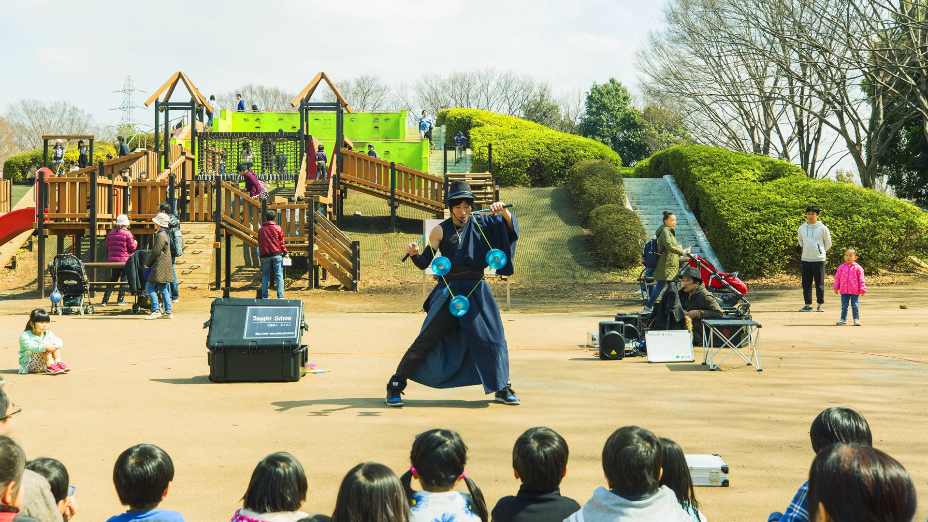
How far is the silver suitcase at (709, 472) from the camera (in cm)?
472.3
